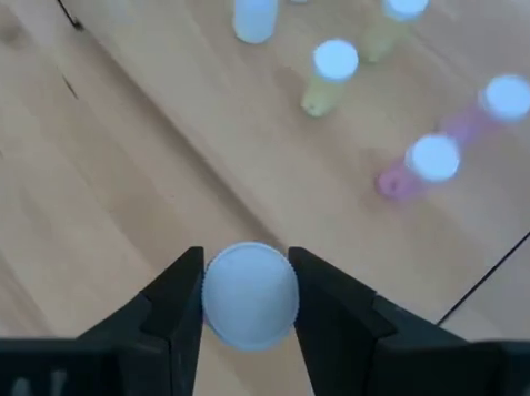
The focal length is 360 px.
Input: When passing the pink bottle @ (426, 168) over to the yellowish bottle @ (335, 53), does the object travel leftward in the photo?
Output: yes
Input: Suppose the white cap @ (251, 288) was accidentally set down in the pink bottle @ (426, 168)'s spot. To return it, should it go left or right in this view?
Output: left
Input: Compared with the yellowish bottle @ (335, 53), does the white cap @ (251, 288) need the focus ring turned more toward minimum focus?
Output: yes
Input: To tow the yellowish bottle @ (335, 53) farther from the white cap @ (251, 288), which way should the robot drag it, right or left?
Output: right
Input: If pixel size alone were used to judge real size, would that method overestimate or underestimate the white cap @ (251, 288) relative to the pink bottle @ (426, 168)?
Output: overestimate
